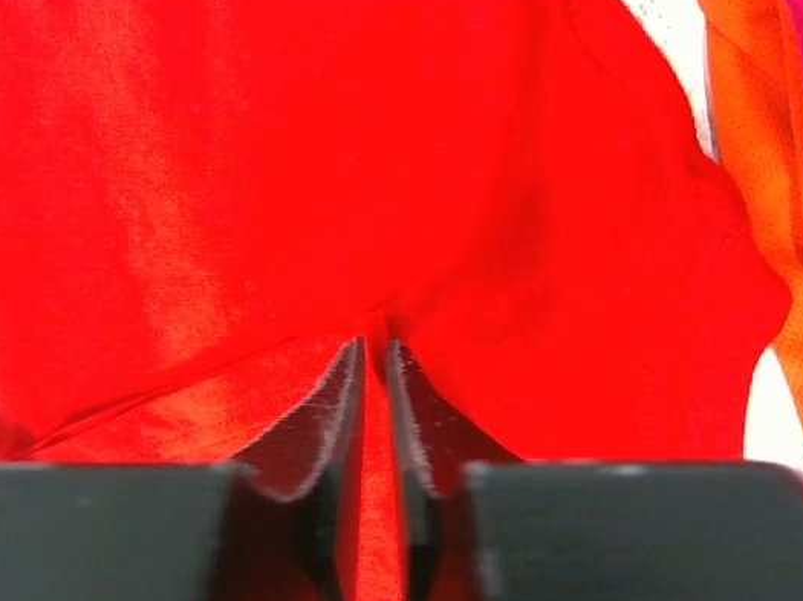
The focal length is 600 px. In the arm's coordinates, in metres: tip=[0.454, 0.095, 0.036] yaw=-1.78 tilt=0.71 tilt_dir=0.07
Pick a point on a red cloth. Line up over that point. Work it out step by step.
Red cloth: at (210, 146)
Where the gripper would land: (388, 341)
Offset right in the picture ≈ -0.050 m
Offset up in the picture ≈ 0.054 m
Picture right, in the arm's axes = (cos(yaw), sin(yaw)) = (cos(-1.78), sin(-1.78)) = (-0.208, -0.978)
Picture up, in the arm's axes = (-sin(yaw), cos(yaw)) = (0.978, -0.208)
Move = offset right * picture right + offset up * picture up = -0.050 * (-0.208, -0.978) + 0.054 * (0.978, -0.208) = (0.063, 0.038) m
Goal = tip + move = (0.454, 0.095) + (0.063, 0.038) = (0.517, 0.133) m
Length of the move = sqrt(0.063^2 + 0.038^2) = 0.074 m
Lined up before the move (within 0.02 m)? 0.074 >= 0.02, so no
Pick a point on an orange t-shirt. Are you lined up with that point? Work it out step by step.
Orange t-shirt: at (774, 156)
Where the gripper would land: (388, 341)
Offset right in the picture ≈ 0.086 m
Offset up in the picture ≈ 0.050 m
Picture right, in the arm's axes = (cos(yaw), sin(yaw)) = (cos(-1.78), sin(-1.78)) = (-0.208, -0.978)
Picture up, in the arm's axes = (-sin(yaw), cos(yaw)) = (0.978, -0.208)
Move = offset right * picture right + offset up * picture up = 0.086 * (-0.208, -0.978) + 0.050 * (0.978, -0.208) = (0.031, -0.095) m
Goal = tip + move = (0.454, 0.095) + (0.031, -0.095) = (0.485, 0.000) m
Length of the move = sqrt(0.031^2 + (-0.095)^2) = 0.100 m
Lined up (within 0.02 m)? 0.100 >= 0.02, so no
